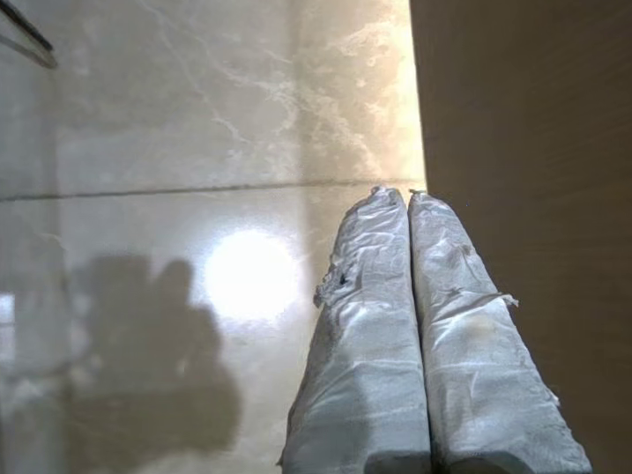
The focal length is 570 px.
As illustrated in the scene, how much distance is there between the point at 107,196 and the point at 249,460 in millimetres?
333

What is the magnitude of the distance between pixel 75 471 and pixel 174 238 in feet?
0.89

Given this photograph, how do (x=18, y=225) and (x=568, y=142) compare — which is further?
(x=18, y=225)

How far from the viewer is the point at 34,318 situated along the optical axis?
24.51 inches

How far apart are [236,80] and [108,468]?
454mm

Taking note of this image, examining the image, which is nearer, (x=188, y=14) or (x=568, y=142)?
(x=568, y=142)

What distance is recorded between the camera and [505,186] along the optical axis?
358mm

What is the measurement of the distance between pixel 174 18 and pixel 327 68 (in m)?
0.18

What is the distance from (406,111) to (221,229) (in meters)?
0.27

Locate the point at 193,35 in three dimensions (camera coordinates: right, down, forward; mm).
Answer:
(-138, -232, 671)

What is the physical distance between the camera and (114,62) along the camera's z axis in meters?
0.65

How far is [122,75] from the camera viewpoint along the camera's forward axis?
0.65 metres

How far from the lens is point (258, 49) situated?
0.69 metres

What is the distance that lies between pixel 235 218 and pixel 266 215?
0.116ft

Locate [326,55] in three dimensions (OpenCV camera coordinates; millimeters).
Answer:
(16, -221, 699)

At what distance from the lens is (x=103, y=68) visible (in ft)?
2.13

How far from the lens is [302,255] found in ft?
2.21

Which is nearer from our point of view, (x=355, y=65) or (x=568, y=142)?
(x=568, y=142)

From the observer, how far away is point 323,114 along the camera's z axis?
693 mm

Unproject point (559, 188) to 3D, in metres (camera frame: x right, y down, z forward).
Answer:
(0.131, -0.026, 0.297)

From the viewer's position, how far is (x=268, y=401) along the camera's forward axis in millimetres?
655
